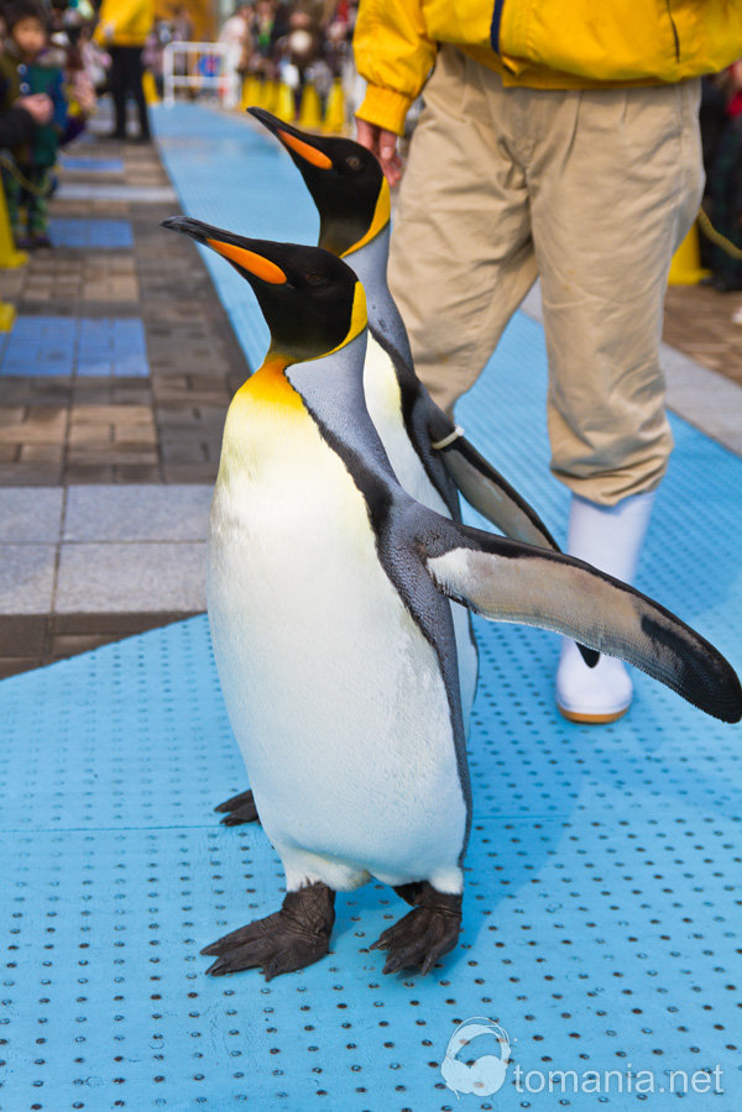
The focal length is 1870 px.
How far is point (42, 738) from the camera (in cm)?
265.6
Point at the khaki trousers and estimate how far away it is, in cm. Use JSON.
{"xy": [560, 231], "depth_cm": 254.1}
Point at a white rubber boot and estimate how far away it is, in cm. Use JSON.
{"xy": [618, 561], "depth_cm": 270.7}
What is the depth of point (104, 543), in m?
3.404
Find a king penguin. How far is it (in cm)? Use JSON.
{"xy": [393, 374], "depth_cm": 228.6}
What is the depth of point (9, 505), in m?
3.572
